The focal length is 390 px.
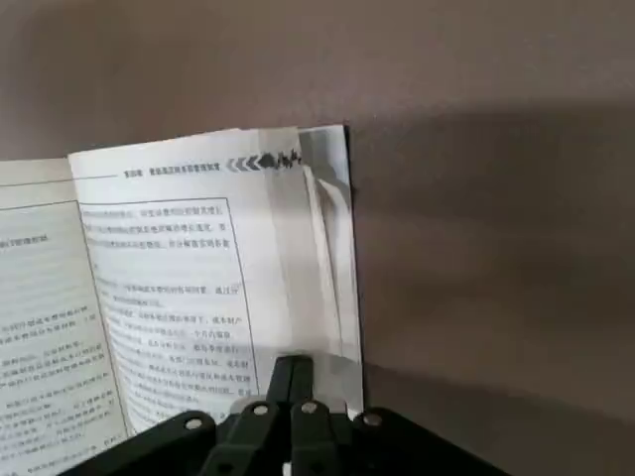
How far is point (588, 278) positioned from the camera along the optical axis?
98 millimetres

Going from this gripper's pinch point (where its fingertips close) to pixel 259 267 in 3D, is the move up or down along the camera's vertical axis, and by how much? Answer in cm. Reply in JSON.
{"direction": "up", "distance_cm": 4.4}

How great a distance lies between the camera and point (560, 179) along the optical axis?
0.097 metres

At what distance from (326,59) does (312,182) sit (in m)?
0.041

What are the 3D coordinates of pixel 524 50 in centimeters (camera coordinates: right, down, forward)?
(5.1, -4.7, 9.5)

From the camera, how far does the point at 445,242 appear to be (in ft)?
0.387

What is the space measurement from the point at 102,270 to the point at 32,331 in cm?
4.4

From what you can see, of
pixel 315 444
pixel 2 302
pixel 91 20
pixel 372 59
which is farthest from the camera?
pixel 91 20

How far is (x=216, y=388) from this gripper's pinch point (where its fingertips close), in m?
0.037

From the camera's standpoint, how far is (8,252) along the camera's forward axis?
0.172m

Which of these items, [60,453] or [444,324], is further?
[60,453]

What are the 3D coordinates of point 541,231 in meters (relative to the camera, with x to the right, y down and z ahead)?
(0.059, -0.002, 0.102)

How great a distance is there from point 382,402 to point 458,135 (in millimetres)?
100

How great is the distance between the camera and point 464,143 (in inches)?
4.27

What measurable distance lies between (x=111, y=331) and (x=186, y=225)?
8.1 cm

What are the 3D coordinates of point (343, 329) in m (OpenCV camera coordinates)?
(0.009, 0.034, 0.145)

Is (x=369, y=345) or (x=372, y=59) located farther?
(x=369, y=345)

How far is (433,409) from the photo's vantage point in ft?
0.440

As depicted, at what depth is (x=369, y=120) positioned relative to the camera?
0.406 ft

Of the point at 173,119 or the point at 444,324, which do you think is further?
the point at 173,119

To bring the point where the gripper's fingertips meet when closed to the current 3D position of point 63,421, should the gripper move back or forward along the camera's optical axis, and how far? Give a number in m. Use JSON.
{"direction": "forward", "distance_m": 0.030}

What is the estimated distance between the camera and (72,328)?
0.186 m

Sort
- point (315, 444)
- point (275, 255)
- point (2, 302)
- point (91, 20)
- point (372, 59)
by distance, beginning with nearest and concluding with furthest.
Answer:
point (315, 444)
point (372, 59)
point (275, 255)
point (2, 302)
point (91, 20)

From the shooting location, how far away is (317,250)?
0.140 metres

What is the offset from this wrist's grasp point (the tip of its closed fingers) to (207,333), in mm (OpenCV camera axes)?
(-37, -16, 4)

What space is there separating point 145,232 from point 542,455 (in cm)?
16.1

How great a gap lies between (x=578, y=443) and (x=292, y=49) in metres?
0.153
